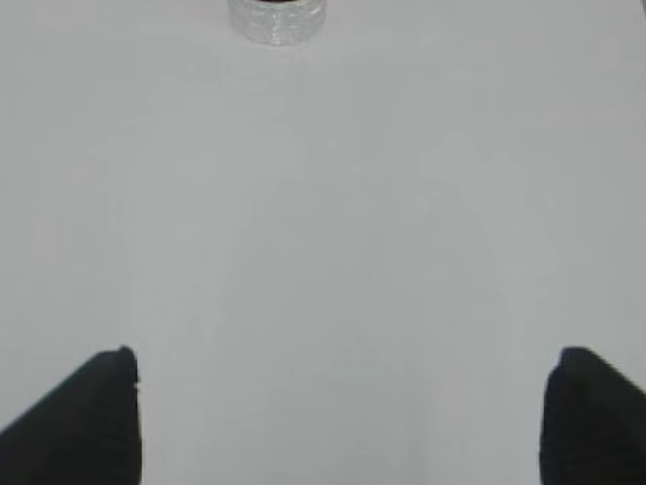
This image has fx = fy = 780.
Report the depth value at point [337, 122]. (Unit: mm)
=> 458 mm
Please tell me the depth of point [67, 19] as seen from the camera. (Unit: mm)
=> 503 mm
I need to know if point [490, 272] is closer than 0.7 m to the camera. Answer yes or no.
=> yes
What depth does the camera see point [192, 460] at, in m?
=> 0.337 m
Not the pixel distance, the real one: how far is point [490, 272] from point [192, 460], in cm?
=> 17.2 cm
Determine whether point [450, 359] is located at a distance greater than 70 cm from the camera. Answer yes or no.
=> no
